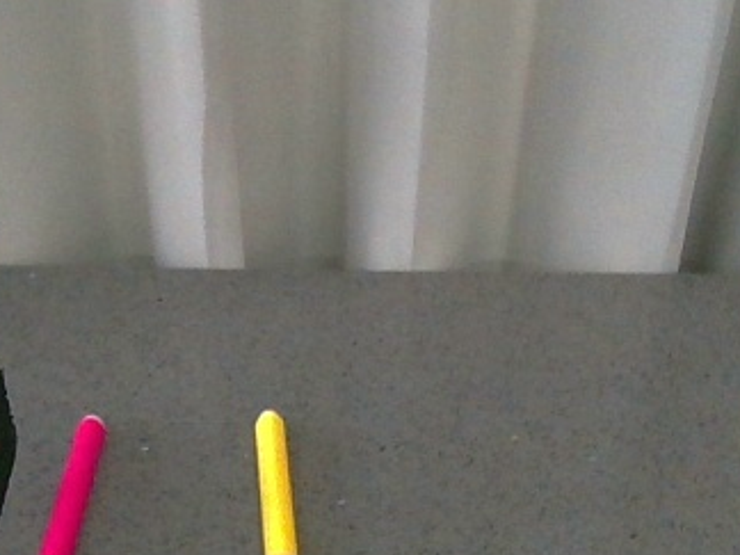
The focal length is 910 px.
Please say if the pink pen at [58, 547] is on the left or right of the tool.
left
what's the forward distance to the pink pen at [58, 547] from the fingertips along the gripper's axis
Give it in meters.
~0.208 m
